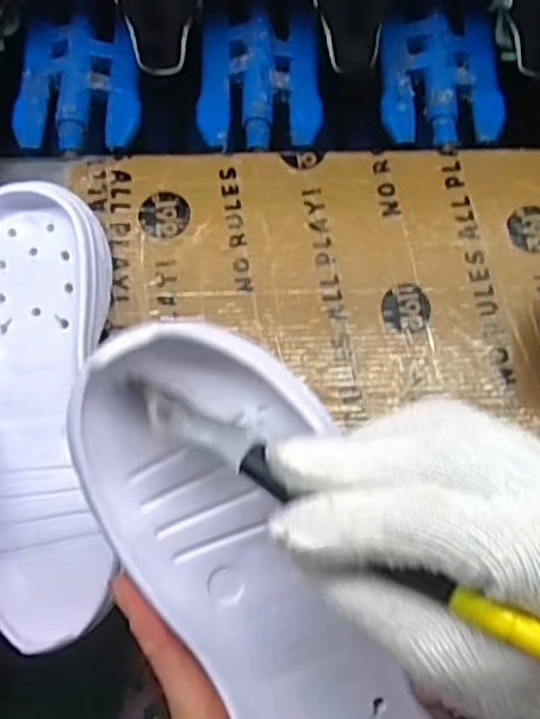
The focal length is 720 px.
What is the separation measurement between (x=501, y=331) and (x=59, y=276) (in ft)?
0.913

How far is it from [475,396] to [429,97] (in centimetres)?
24.3

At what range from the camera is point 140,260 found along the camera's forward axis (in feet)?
1.538

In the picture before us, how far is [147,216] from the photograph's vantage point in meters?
0.476

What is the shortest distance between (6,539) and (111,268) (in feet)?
0.564

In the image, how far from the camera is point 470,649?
218 mm

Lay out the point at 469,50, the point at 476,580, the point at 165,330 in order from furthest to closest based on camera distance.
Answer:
the point at 469,50, the point at 165,330, the point at 476,580

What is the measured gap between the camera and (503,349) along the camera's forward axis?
0.447 meters

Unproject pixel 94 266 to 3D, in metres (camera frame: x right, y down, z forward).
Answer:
(-0.107, -0.057, 0.441)

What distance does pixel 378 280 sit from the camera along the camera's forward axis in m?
0.459

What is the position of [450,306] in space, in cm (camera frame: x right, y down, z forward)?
(11.6, -3.4, 45.4)

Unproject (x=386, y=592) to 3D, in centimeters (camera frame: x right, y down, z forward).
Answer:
(3.6, 7.2, 22.3)

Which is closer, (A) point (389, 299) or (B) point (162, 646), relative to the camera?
(B) point (162, 646)

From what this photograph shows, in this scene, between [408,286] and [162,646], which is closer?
[162,646]

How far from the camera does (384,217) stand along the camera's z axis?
47.0 centimetres

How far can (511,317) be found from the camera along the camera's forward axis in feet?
1.479

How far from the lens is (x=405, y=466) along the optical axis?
8.71 inches

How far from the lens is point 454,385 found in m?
0.439

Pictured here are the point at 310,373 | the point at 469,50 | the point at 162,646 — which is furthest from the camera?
the point at 469,50

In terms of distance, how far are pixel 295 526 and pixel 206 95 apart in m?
0.415

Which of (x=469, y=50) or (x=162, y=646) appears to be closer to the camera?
(x=162, y=646)

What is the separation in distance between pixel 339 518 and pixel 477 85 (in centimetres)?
43.4

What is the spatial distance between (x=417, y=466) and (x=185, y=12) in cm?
40.1
